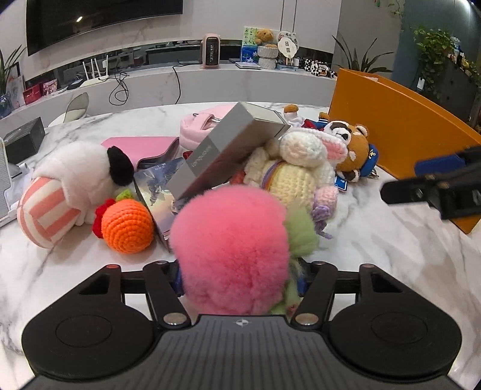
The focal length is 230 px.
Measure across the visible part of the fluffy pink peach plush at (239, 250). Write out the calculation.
True size ~ 5.7 cm
Endpoints: (175, 255), (288, 247)
Apparent size = sqrt((288 - 175)**2 + (255 - 247)**2) = 113 px
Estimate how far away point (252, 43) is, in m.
1.272
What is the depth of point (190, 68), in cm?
120.2
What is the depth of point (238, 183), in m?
0.159
